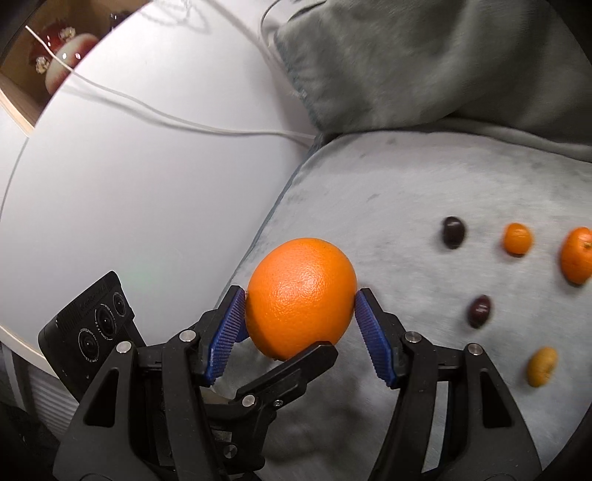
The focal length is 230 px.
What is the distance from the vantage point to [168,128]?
0.238 meters

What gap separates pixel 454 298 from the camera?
0.141 metres

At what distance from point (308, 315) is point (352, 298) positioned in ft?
0.088

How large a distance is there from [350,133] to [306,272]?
0.279m

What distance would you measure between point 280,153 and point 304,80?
4.95 inches

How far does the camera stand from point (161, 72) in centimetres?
20.3

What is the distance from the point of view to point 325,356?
3.88 inches

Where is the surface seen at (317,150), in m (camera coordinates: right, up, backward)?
(0.032, 0.135, -0.356)

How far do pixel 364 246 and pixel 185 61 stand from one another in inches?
13.06

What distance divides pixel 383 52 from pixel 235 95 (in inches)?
8.26

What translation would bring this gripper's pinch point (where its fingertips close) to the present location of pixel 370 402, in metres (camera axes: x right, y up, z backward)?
(0.056, -0.095, -0.005)

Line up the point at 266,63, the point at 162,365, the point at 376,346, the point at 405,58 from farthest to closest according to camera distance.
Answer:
the point at 266,63 → the point at 405,58 → the point at 376,346 → the point at 162,365

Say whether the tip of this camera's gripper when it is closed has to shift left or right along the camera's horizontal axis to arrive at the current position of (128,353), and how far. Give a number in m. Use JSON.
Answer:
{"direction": "left", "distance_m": 0.062}

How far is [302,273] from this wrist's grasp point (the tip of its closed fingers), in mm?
27

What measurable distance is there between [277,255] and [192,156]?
22.8cm

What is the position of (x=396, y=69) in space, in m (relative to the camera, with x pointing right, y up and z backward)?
(0.108, 0.180, -0.185)

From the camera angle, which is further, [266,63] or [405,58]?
[266,63]

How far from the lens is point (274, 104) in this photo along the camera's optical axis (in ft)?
1.050

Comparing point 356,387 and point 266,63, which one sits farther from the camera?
point 266,63

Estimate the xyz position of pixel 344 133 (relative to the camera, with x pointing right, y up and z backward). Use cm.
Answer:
(7.2, 15.3, -32.1)

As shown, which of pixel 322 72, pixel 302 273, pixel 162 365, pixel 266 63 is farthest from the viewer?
pixel 266 63

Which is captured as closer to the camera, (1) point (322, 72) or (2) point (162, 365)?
(2) point (162, 365)

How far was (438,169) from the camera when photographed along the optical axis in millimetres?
202

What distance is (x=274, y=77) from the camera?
304 millimetres

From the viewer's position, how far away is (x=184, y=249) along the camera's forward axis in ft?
0.959

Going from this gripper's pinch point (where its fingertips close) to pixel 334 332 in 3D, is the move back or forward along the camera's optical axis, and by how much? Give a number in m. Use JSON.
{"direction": "back", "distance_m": 0.021}

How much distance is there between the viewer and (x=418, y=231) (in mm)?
190
